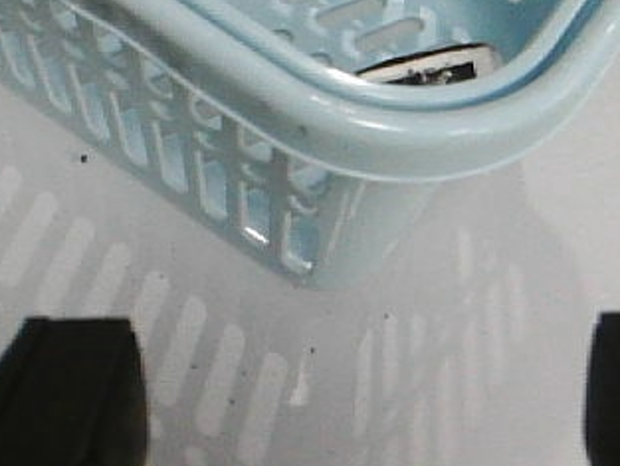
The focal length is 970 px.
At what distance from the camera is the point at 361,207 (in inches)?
11.84

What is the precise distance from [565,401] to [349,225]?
5.32 inches

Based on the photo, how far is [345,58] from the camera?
1.447ft

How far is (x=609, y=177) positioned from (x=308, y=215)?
0.591 ft

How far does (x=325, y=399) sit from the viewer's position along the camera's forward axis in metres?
0.384

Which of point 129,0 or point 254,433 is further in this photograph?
point 254,433

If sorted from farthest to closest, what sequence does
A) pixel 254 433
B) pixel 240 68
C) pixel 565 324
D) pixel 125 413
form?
pixel 565 324
pixel 254 433
pixel 240 68
pixel 125 413

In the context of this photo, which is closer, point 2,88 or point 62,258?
point 62,258

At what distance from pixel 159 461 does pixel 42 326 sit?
26.8 cm

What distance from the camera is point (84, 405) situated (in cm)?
9.8

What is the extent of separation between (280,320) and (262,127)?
0.568ft

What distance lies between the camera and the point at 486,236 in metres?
0.420

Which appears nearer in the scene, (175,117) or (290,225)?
(175,117)

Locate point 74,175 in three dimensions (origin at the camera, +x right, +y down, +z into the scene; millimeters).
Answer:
(-98, -24, 412)

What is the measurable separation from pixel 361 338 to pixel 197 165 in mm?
102

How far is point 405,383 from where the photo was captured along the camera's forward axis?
390 millimetres

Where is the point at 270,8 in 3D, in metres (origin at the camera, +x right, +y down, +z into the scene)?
(-0.019, -0.105, 0.449)

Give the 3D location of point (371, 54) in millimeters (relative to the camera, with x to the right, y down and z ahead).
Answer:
(28, -82, 444)

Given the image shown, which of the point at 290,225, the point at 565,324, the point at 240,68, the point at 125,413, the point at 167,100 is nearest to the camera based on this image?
the point at 125,413

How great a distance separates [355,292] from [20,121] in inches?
6.30

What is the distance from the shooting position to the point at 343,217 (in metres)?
0.311

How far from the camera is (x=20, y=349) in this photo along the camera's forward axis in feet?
0.352

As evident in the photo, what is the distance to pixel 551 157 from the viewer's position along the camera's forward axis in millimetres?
440
